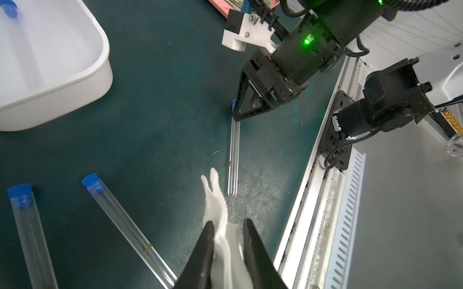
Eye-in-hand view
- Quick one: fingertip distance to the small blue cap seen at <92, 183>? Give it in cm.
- Estimated at 18.6 cm.
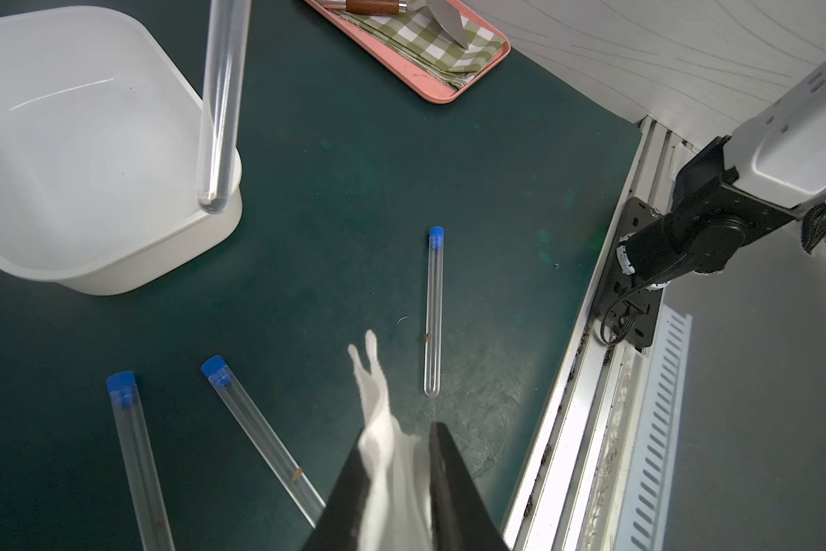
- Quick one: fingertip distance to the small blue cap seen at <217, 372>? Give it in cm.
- Estimated at 20.8 cm.
